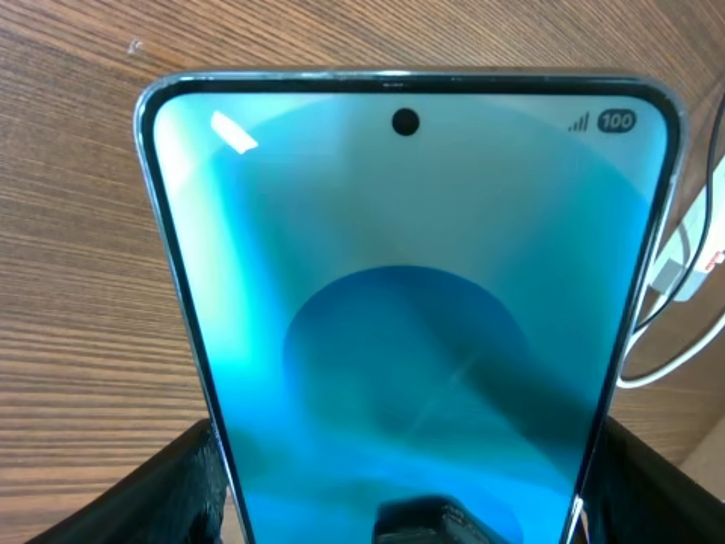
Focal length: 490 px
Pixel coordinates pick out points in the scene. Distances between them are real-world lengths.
Give me the direct distance from the spot at pixel (x=459, y=337) to the spot at pixel (x=97, y=179). 19.4 centimeters
The spot at pixel (x=490, y=37) is it farther from camera than the spot at pixel (x=459, y=337)? yes
Does the spot at pixel (x=633, y=231) appear closer to the camera than the spot at pixel (x=354, y=395) in this picture? yes
Looking at this photo, what's the depth of the spot at pixel (x=703, y=212)? 37.6 centimeters
In this picture, how far from the camera is the spot at pixel (x=97, y=179)? 21.6 centimeters
camera to the spot at pixel (x=343, y=316) distance pls 7.9 centimeters
